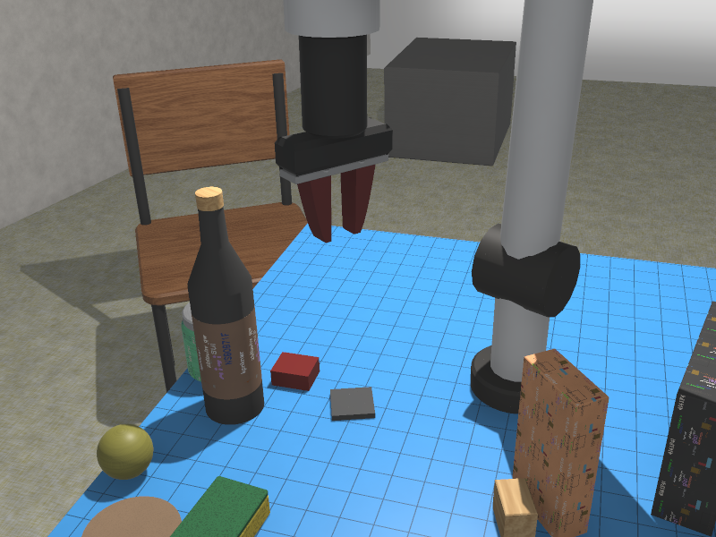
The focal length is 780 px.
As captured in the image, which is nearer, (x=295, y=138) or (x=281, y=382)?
(x=295, y=138)

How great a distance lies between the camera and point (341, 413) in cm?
98.2

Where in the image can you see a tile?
(352, 404)

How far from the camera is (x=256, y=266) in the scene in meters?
1.83

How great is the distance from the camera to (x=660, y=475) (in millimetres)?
805

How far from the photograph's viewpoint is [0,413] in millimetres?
2099

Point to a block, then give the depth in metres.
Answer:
(294,370), 1.037 metres

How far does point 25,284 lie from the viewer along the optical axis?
2.72m

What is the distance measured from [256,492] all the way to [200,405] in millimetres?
217

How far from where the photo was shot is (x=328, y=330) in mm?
1165

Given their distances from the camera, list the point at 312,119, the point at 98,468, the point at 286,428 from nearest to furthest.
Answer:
the point at 312,119 → the point at 286,428 → the point at 98,468

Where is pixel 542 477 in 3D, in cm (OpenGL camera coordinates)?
(19.1, -21.5, -80.2)

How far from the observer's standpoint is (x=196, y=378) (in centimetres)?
105.2

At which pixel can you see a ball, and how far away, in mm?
[124,451], 865 mm

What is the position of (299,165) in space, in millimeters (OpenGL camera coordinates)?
(-43, 76, -575)

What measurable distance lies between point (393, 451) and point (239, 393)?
0.662ft

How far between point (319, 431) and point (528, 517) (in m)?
0.29

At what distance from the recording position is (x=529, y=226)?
0.89 metres

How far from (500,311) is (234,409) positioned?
351mm

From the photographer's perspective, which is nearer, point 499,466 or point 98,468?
point 499,466
